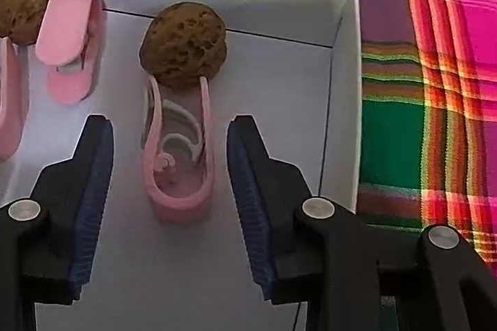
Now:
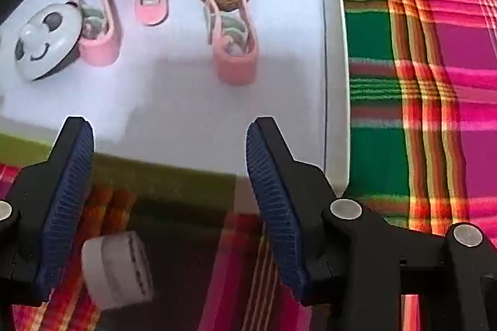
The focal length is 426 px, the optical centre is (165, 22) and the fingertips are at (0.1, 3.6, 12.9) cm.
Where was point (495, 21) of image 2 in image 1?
out of view
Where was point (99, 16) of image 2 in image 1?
out of view
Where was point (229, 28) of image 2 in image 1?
[172, 135]
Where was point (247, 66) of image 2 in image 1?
[189, 204]
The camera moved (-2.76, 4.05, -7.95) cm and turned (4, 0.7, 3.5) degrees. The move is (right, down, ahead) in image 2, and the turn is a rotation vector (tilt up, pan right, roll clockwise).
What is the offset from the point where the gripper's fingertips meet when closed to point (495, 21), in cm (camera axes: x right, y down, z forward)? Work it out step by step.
Match in image 1: out of view, so can't triangulate
Depth ~ 20.4 cm
Right of the camera ~ 20.3 cm
Down from the camera ~ 0.0 cm
From the fingertips = (right, down, depth) - fingertips = (20.3, 0.0, 20.4) - (0.1, 3.6, 12.9) = (20.2, -3.6, 7.5) cm
Between the fingers? no
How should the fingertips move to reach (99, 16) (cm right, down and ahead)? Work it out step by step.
Match in image 1: out of view, so can't triangulate
Depth ~ 22.2 cm
Right of the camera = (x - centre x) * depth / focal length = (99 - 165) * 22.2 / 426 = -3.4 cm
Down from the camera = (y - centre y) * depth / focal length = (16 - 22) * 22.2 / 426 = -0.3 cm
From the fingertips = (right, down, depth) - fingertips = (-3.4, -0.3, 22.2) - (0.1, 3.6, 12.9) = (-3.5, -3.9, 9.3) cm
Between the fingers? no
